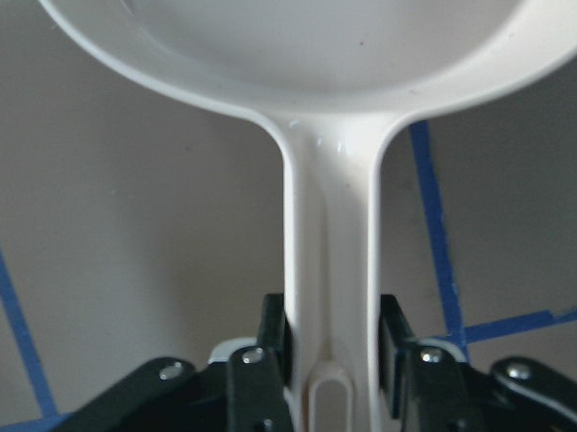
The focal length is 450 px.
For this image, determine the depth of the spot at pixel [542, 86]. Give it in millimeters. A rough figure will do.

233 mm.

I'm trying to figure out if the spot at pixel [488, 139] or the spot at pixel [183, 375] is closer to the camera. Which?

The spot at pixel [183, 375].

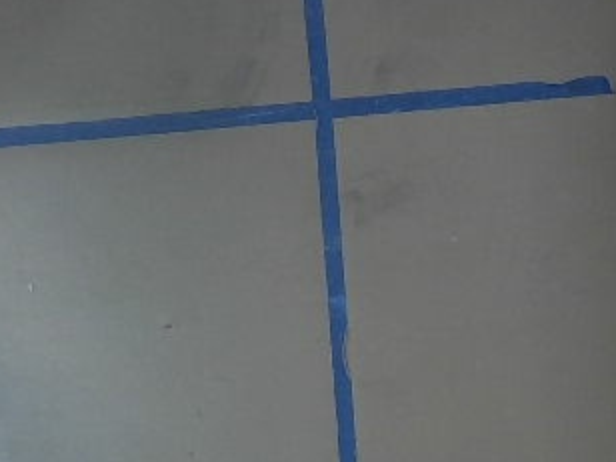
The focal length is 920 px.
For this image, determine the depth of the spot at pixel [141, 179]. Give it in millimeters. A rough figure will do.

491 mm.

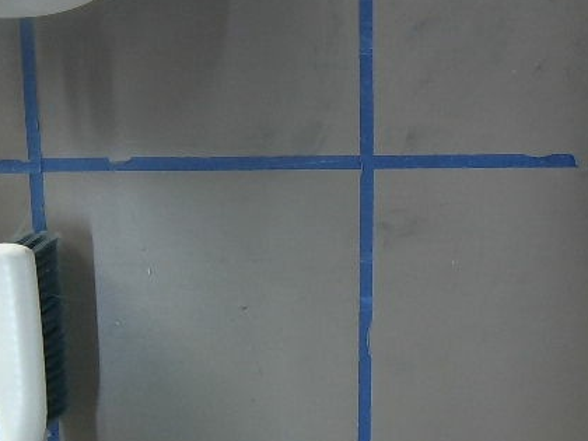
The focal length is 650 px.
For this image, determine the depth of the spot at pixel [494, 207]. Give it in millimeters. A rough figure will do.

475 mm.

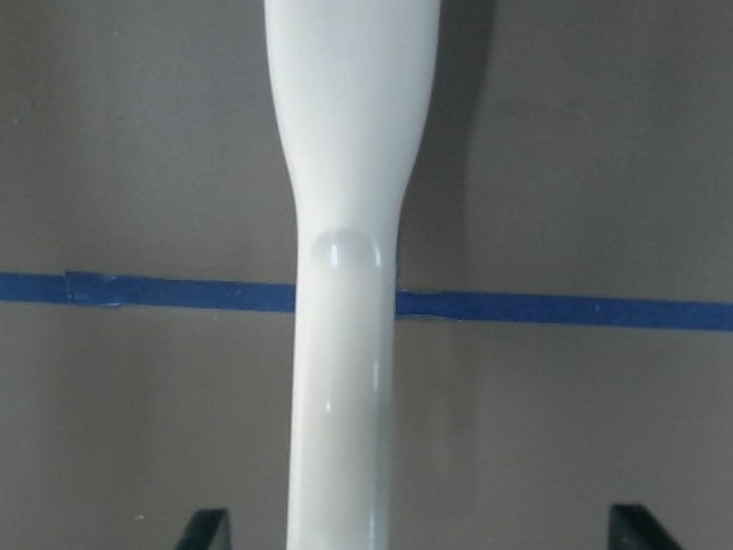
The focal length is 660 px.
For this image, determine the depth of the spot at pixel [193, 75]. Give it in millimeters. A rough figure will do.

194 mm.

